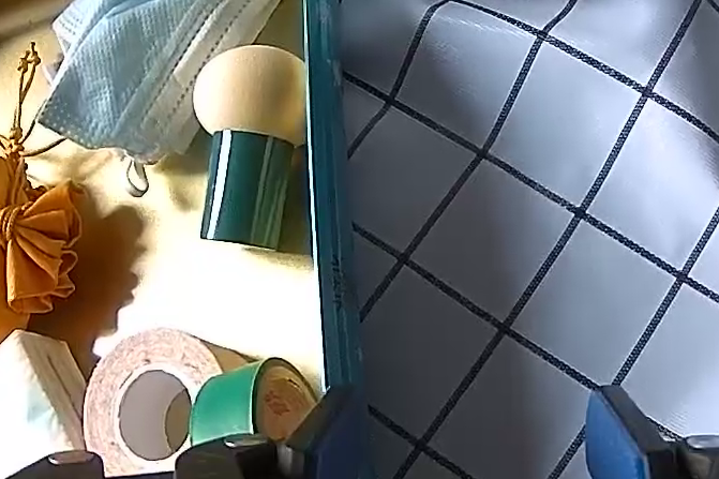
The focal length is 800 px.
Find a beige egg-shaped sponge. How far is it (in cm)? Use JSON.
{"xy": [249, 88], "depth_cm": 21.3}
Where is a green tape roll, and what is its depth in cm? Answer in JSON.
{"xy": [266, 398], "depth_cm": 17.3}
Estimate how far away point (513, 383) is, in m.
0.217
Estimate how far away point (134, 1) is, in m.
0.228
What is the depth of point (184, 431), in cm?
20.4
